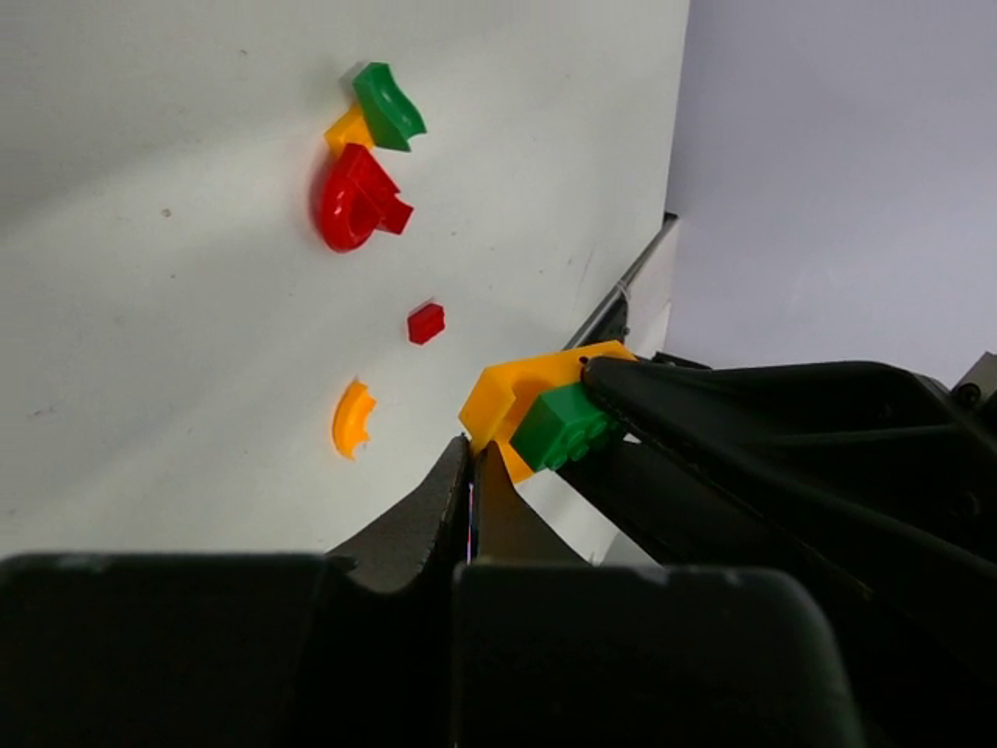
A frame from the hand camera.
Query: camera frame: the location of the tiny red brick at pixel column 427, row 323 relative to the green lego brick at pixel column 563, row 427, as left/right, up/down, forward/back distances?
A: right: 2 inches; up: 2 inches; forward: 9 inches B: left: 2 inches; down: 2 inches; forward: 9 inches C: left: 2 inches; up: 2 inches; forward: 9 inches D: right: 2 inches; down: 2 inches; forward: 9 inches
Result: C
Query: Imagine the robot picked up the green lego brick at pixel column 563, row 427 and placed it at the orange curved lego at pixel column 354, row 405. Would it have moved the object closer to the camera or farther from the camera?
A: farther B: closer
Result: A
Query: Which way, left or right, should the orange curved lego at pixel column 354, row 405 be dragged across the image to reach the green lego brick at pixel column 563, row 427?
A: right B: left
Result: A
Query: Is the green lego brick at pixel column 563, row 427 less broad than 0.3 inches?
A: No B: Yes
Result: A
